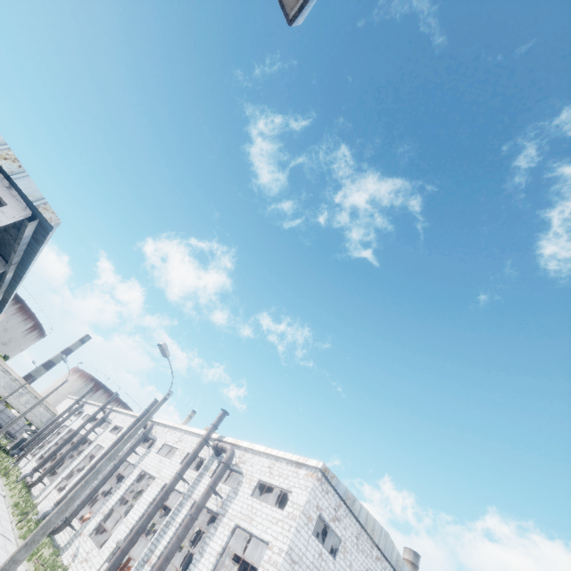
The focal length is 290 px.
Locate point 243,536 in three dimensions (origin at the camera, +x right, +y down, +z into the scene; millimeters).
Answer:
(-4525, 26817, 30484)

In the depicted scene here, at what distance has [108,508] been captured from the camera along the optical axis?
2344cm

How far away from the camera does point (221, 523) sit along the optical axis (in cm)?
1708

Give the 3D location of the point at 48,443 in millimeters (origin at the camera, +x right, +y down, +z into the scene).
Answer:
(-37206, 24874, 44844)

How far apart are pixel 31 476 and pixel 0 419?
145 feet

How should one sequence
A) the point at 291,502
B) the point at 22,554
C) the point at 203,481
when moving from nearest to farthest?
the point at 22,554
the point at 291,502
the point at 203,481

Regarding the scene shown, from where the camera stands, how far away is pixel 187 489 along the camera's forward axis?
20.7m

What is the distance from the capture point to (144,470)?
2533 centimetres

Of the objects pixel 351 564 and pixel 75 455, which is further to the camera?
pixel 75 455

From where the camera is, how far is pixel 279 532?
14945 mm

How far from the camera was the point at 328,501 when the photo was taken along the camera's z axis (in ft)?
55.5

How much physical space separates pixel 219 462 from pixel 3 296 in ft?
59.7

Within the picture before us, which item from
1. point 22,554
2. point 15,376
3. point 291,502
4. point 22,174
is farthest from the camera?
point 15,376

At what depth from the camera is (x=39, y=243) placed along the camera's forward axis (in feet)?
31.8

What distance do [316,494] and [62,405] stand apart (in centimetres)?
6103

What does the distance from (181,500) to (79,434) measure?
30891 mm

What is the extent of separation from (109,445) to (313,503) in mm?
27676

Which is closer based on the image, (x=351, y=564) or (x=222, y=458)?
(x=351, y=564)

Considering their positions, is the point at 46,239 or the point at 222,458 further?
the point at 222,458

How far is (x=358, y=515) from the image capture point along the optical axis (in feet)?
59.8

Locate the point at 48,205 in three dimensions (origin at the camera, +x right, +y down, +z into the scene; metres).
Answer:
(-7.03, -2.37, 8.47)

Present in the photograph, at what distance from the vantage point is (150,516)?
1894cm

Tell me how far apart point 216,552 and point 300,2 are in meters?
22.6
